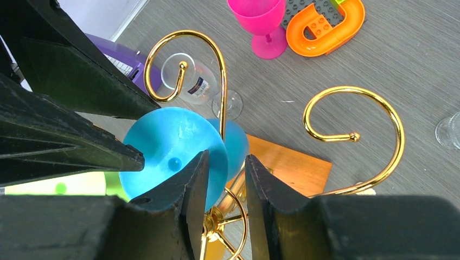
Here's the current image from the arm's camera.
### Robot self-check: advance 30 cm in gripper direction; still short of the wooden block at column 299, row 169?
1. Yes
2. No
2

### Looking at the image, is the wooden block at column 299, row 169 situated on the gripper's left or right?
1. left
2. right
2

